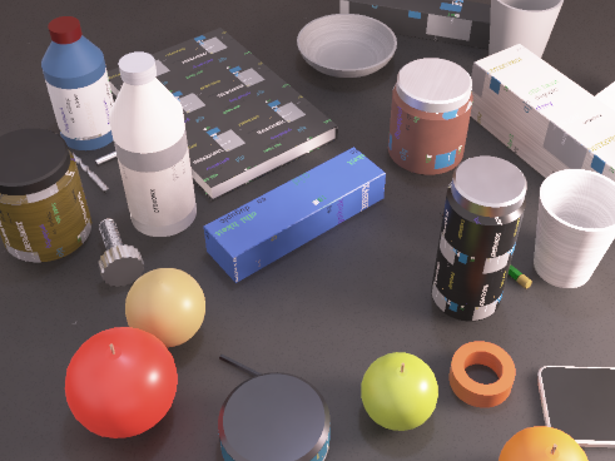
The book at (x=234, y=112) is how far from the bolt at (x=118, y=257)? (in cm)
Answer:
~24.2 centimeters
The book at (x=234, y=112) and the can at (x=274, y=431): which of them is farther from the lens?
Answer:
the book
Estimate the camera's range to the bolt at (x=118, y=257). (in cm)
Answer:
~73.6 centimeters
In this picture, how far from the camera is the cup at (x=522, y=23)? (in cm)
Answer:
~90.4 centimeters
